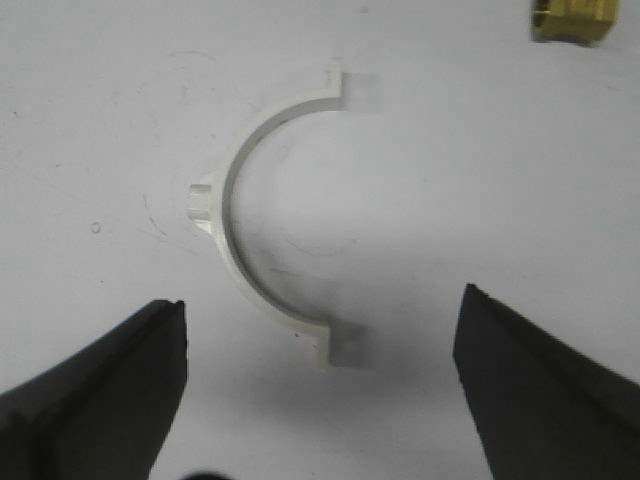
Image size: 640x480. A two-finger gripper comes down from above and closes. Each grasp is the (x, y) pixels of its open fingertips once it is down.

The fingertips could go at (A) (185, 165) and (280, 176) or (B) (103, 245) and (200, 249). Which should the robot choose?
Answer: A

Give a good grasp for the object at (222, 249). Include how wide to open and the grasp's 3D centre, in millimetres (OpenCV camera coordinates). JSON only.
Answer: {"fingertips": [[194, 203], [252, 206]], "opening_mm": 29, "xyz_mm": [-50, -7, 251]}

